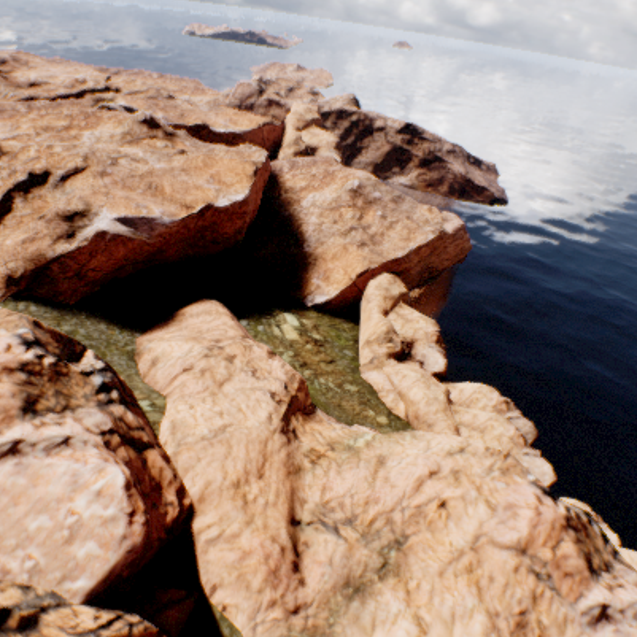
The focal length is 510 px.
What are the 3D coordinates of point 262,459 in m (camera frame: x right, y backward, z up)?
(-2.97, -26.40, -7.33)

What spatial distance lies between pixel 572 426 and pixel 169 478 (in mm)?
35917

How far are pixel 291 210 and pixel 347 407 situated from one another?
33617 millimetres

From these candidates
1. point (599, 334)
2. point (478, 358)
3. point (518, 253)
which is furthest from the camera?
point (518, 253)

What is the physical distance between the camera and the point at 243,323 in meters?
42.7

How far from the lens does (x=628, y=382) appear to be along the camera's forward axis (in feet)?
171

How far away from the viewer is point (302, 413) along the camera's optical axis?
102ft

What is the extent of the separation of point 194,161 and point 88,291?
798 inches

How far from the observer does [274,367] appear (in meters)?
32.0

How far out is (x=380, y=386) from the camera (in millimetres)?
41198

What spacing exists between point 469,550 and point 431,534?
172 centimetres

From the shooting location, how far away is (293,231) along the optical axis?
59.2 m

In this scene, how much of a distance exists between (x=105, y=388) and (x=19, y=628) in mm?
10686

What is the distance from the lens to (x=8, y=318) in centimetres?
2326

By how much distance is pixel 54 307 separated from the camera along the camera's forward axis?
113ft

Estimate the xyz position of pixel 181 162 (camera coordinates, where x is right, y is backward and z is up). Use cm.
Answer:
(-1410, -5087, 1597)

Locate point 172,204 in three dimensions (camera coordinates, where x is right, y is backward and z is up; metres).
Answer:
(-12.99, -43.80, 10.11)

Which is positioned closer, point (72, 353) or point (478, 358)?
point (72, 353)

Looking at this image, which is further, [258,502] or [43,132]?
[43,132]

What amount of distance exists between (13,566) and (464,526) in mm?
18901

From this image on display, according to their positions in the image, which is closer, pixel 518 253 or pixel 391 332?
pixel 391 332

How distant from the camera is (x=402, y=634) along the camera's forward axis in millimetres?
21359

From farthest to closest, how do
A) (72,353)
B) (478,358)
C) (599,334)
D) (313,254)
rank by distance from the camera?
(599,334) > (313,254) > (478,358) > (72,353)
